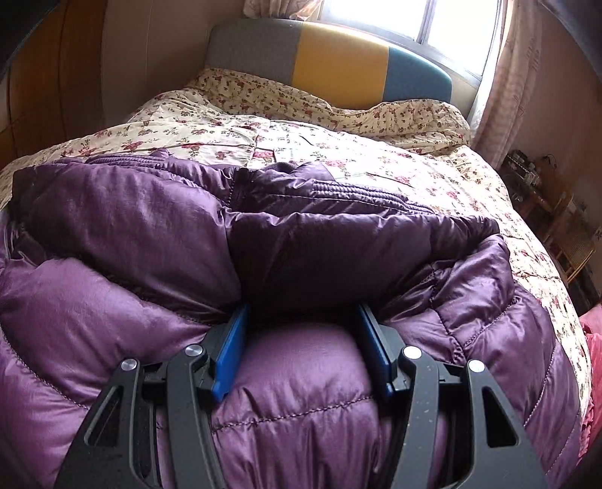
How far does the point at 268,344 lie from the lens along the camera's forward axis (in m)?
0.099

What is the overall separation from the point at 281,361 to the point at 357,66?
1.032 m

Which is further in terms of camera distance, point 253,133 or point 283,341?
point 253,133

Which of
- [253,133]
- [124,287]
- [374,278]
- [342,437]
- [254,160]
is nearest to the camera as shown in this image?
[342,437]

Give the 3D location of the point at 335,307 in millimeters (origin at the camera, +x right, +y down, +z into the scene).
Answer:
(18, 29, 119)

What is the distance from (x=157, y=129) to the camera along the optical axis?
0.955ft

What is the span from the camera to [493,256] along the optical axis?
11.5 cm

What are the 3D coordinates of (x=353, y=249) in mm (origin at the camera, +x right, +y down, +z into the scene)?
(26, -1, 113)

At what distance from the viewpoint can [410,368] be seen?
0.213 feet

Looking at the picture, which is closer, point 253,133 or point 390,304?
point 390,304

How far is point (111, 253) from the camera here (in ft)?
0.268

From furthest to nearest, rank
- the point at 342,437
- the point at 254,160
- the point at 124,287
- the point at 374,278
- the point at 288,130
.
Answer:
the point at 288,130 → the point at 254,160 → the point at 374,278 → the point at 124,287 → the point at 342,437

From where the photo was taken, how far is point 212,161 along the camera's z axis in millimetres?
246

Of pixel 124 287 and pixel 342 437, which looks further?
pixel 124 287

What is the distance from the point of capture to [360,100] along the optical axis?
77.2 centimetres

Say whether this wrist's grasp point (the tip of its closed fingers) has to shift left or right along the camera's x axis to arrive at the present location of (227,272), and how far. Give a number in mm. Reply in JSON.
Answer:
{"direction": "left", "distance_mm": 37}

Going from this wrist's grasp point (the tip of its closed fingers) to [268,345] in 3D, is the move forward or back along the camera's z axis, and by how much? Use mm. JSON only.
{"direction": "back", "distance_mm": 32}

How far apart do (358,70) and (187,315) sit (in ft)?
3.350

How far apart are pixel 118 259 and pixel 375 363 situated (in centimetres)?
12.0

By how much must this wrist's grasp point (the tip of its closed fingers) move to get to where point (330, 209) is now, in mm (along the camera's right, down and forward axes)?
(16, -61, 2)

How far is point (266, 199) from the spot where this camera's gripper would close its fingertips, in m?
0.071

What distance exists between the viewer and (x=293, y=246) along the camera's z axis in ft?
0.362

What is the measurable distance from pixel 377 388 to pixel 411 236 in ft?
0.280

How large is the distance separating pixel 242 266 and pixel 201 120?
1.904ft

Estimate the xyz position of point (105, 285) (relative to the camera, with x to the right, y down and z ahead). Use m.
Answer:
(-0.091, 0.015, 0.078)

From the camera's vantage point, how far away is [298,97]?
721 mm

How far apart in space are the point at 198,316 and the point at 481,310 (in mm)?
147
